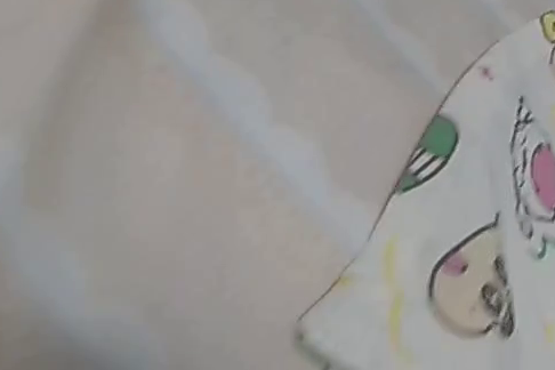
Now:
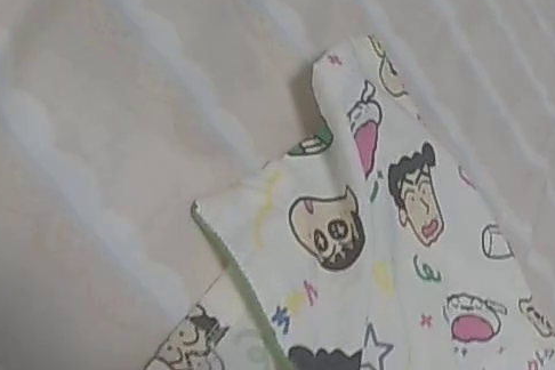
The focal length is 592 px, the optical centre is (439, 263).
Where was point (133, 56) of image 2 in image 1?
out of view
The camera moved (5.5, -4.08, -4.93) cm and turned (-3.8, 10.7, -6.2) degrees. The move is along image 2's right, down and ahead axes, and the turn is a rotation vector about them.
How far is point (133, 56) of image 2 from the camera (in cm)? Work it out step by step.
Match in image 1: out of view, so can't triangulate
Depth ≈ 23.0 cm
